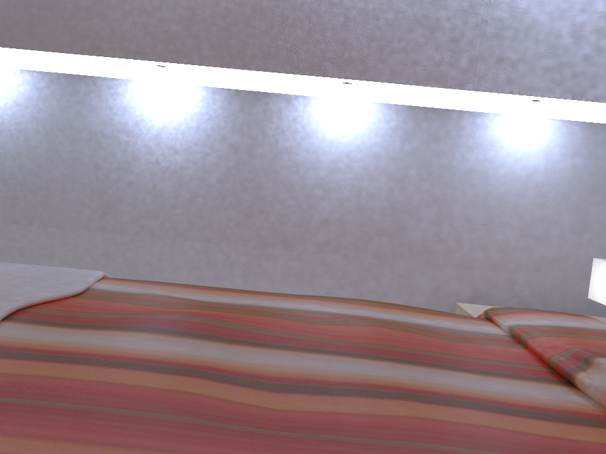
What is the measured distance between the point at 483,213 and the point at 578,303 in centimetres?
70

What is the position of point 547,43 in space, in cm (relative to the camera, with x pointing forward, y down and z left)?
(289, -88, -117)

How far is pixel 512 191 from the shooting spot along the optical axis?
10.4 ft

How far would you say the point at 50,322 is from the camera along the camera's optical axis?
1.29m

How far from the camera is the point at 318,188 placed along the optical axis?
10.4 feet

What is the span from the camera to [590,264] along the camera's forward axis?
10.4 feet

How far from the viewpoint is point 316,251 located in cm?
320

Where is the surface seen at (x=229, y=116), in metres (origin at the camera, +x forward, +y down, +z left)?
(3.16, -0.58, 0.39)

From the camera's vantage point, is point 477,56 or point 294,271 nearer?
point 477,56

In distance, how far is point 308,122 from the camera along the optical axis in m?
3.15

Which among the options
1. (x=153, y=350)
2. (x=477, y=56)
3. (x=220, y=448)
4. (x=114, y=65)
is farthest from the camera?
(x=114, y=65)

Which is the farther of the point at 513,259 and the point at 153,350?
the point at 513,259

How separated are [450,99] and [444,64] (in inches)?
10.7

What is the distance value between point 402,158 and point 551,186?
79 cm

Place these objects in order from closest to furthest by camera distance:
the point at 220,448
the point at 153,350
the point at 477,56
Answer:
the point at 220,448
the point at 153,350
the point at 477,56

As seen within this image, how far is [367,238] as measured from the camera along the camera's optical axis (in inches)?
126

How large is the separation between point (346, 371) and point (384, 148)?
2.15 meters

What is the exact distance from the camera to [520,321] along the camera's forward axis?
175 centimetres

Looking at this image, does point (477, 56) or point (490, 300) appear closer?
point (477, 56)

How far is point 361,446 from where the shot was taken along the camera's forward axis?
81 centimetres

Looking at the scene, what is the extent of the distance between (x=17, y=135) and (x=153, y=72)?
2.66 ft

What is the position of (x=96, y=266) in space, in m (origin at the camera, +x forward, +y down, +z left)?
(3.22, 0.21, 1.12)

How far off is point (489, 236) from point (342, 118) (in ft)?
3.27
